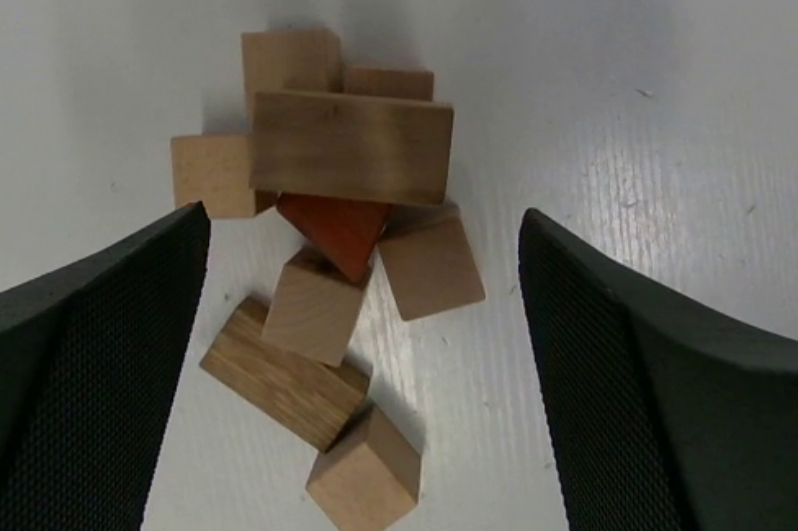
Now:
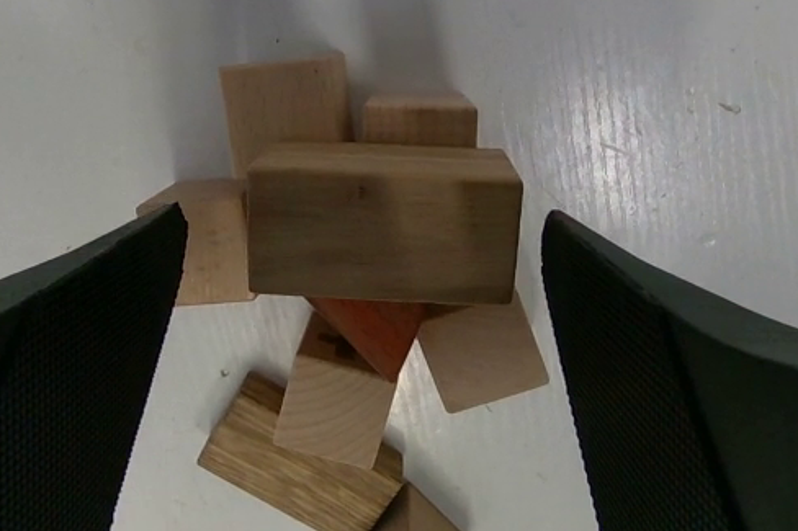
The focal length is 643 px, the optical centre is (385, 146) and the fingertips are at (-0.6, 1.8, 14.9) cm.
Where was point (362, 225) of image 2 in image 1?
[334, 137]
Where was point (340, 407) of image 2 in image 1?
[316, 311]
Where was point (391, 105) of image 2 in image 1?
[368, 67]
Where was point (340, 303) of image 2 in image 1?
[317, 208]
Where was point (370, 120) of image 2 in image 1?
[352, 78]
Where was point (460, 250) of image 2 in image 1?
[407, 160]
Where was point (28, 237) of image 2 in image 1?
[86, 170]
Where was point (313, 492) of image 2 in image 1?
[291, 397]
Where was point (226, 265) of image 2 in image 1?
[234, 184]
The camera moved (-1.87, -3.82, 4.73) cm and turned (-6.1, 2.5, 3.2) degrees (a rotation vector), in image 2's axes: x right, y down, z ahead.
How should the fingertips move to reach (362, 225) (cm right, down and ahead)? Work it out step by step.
Match in image 1: (334, 137)
Lens distortion: small
Corrected for the turn = (334, 137) rotated by (6.1, -2.5, -3.2) degrees = (303, 72)
Shift in y = 72 − 225 = -153 px
Pixels from centre = 72 − 146 = -74 px
Depth = (focal length × move down − pixels from centre × move ahead) ÷ shift = (643 × (-3.82) − (-74) × 4.73) ÷ (-153) = (-2456.26 − (-350.02)) ÷ (-153) = -2106.24 ÷ (-153) = 13.8 cm
Right of the camera = (x − centre x) × depth ÷ focal length = (362 − 385) × 13.8 ÷ 643 = -0.5 cm
Down from the camera = (y − centre y) × depth ÷ focal length = (225 − 146) × 13.8 ÷ 643 = 1.7 cm
From the fingertips = (right, down, depth) − fingertips = (-0.5, 1.7, 13.8) − (-0.6, 1.8, 14.9) = (0.1, -0.1, -1.1) cm
If I closed now, would that point be between the fingertips? yes
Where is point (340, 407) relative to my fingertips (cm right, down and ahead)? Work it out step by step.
Match in image 1: (316, 311)
Lens distortion: small
Corrected for the turn = (316, 311) rotated by (6.1, -2.5, -3.2) degrees = (297, 245)
Shift in y = 245 − 407 = -162 px
Pixels from centre = 245 − 146 = 99 px
Depth = (focal length × move down − pixels from centre × move ahead) ÷ shift = (643 × (-3.82) − 99 × 4.73) ÷ (-162) = (-2456.26 − 468.27) ÷ (-162) = -2924.53 ÷ (-162) = 18.1 cm
Right of the camera = (x − centre x) × depth ÷ focal length = (340 − 385) × 18.1 ÷ 643 = -1.3 cm
Down from the camera = (y − centre y) × depth ÷ focal length = (407 − 146) × 18.1 ÷ 643 = 7.3 cm
From the fingertips = (right, down, depth) − fingertips = (-1.3, 7.3, 18.1) − (-0.6, 1.8, 14.9) = (-0.7, 5.5, 3.2) cm
If I closed now, would that point be between the fingertips? no
